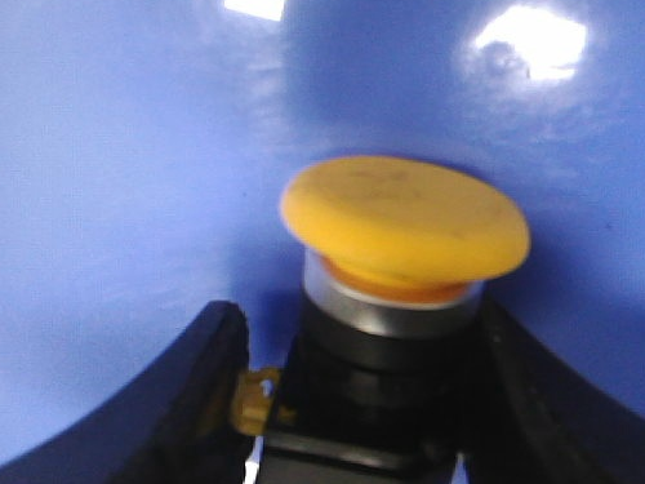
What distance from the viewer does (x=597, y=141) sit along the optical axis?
11.1 centimetres

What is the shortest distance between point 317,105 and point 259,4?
20 mm

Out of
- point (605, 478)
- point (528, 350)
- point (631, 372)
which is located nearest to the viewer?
point (605, 478)

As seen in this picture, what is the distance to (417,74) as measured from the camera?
11.1cm

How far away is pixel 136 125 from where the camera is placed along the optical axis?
0.121 m

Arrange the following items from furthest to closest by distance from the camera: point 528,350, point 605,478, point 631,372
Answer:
point 631,372 → point 528,350 → point 605,478

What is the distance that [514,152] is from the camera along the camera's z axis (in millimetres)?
114

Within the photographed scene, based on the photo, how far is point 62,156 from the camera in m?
0.124

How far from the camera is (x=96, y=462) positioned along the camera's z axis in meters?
0.074

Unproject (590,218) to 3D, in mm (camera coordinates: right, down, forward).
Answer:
(50, -4, 116)

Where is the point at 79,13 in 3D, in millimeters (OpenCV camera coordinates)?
(-44, -41, 115)

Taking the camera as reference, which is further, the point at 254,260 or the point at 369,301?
the point at 254,260

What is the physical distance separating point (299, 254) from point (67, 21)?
60mm

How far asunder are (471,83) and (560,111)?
0.017m

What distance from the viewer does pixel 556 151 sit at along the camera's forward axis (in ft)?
0.369

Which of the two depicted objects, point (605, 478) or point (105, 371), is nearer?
point (605, 478)

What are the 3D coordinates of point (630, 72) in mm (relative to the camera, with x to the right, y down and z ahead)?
(53, -29, 107)

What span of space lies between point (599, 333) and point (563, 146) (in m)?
0.038

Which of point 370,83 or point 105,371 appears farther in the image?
point 105,371

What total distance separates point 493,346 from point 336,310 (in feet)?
0.084

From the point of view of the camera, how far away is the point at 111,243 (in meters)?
0.129

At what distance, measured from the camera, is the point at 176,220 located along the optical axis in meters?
0.126
